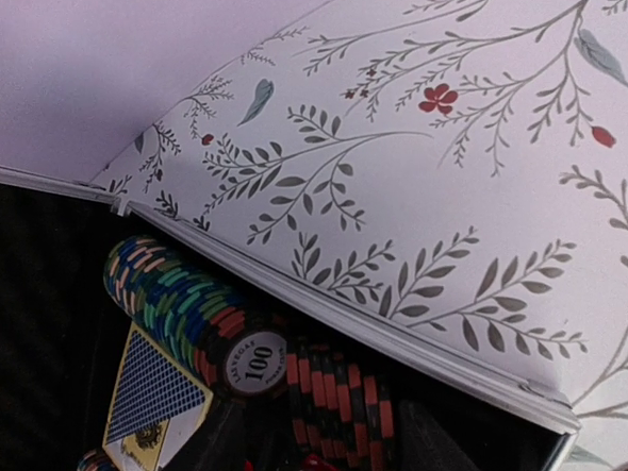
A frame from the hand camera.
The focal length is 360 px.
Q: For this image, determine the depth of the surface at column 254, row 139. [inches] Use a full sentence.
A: The surface at column 254, row 139 has a depth from the camera of 6.9 in.
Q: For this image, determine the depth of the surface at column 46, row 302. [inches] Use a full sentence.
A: The surface at column 46, row 302 has a depth from the camera of 5.9 in.
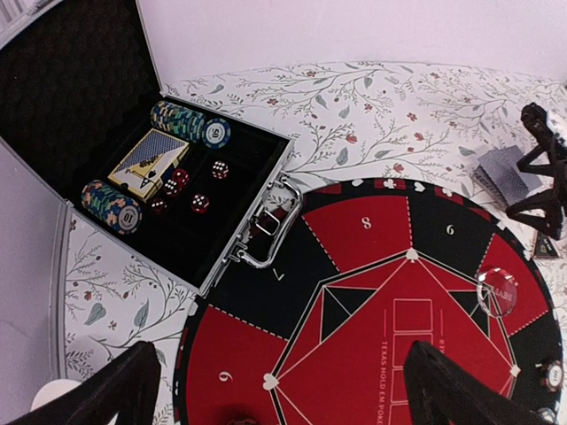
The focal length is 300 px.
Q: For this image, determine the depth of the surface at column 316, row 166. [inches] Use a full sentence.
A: The surface at column 316, row 166 has a depth from the camera of 14.5 in.
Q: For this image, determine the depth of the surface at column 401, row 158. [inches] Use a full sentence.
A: The surface at column 401, row 158 has a depth from the camera of 14.9 in.
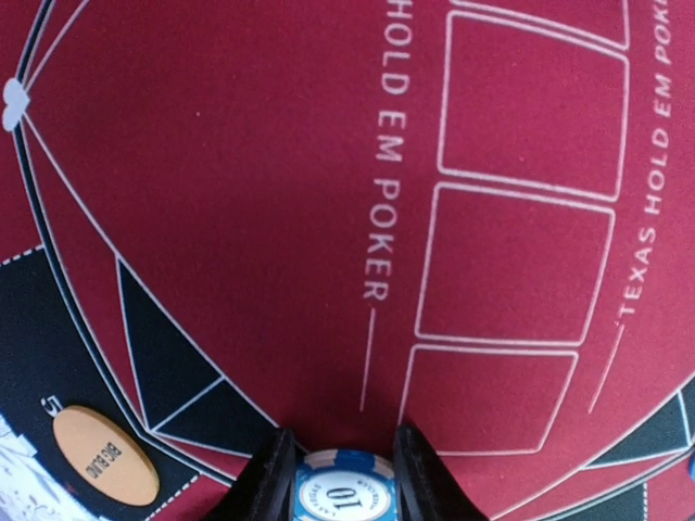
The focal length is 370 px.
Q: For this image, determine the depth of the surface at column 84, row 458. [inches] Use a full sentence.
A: The surface at column 84, row 458 has a depth from the camera of 4.1 in.
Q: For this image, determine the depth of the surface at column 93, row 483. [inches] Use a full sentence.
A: The surface at column 93, row 483 has a depth from the camera of 4.3 in.
